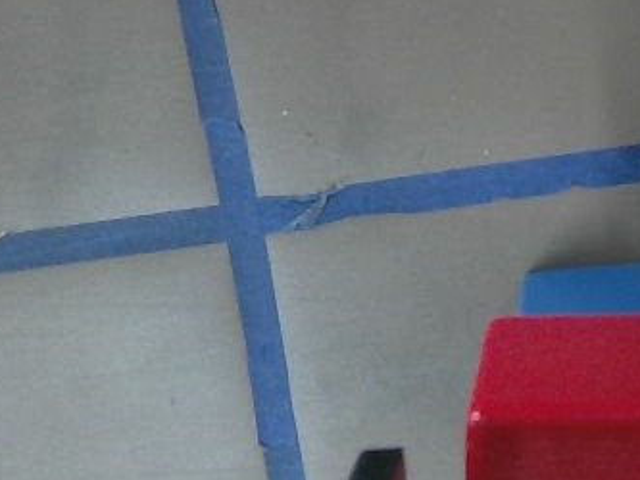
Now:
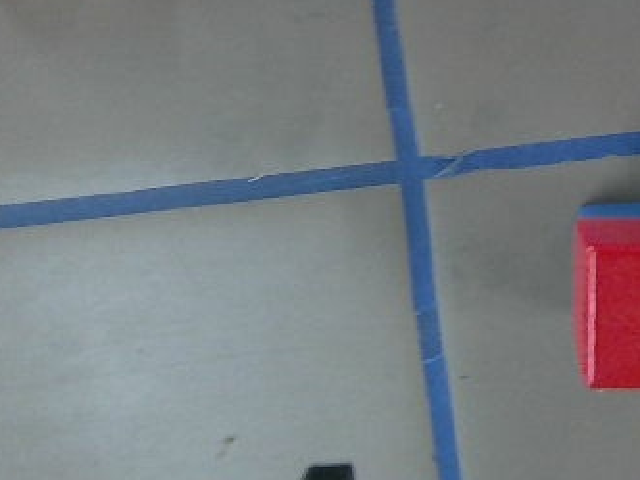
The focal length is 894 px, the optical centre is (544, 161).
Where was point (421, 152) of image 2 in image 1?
[260, 190]
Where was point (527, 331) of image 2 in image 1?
[446, 475]
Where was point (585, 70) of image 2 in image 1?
[525, 46]
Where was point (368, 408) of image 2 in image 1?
out of view
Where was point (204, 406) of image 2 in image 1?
out of view
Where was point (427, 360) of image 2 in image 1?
out of view
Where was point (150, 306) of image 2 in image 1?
out of view
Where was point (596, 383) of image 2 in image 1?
out of view
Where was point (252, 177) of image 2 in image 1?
out of view
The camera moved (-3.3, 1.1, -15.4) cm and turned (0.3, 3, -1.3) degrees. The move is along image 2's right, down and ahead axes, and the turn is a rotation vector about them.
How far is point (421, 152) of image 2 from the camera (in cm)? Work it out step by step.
In image 1: (260, 190)
Lens distortion: small
Without the rotation = (260, 190) rotated by (-0.3, -3, 1.3) degrees = (207, 188)
Disparity in x = 207 − 421 = -214 px
Pixels from centre = 207 − 544 = -337 px
Depth = (focal length × move right − pixels from centre × move ahead) ÷ disparity = (894 × (-3.3) − (-337) × (-15.4)) ÷ (-214) = (-2950.2 − 5189.8) ÷ (-214) = -8140 ÷ (-214) = 38.0 cm
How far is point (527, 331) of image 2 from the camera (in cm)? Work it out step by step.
In image 1: (446, 475)
Lens distortion: small
Without the rotation = (446, 475) rotated by (-0.3, -3, 1.3) degrees = (391, 480)
Disparity in y = 480 − 331 = 149 px
Pixels from centre = 480 − 161 = 319 px
Depth = (focal length × move down − pixels from centre × move ahead) ÷ disparity = (894 × 1.1 − 319 × (-15.4)) ÷ 149 = (983.4 − (-4912.6)) ÷ 149 = 5896 ÷ 149 = 39.6 cm
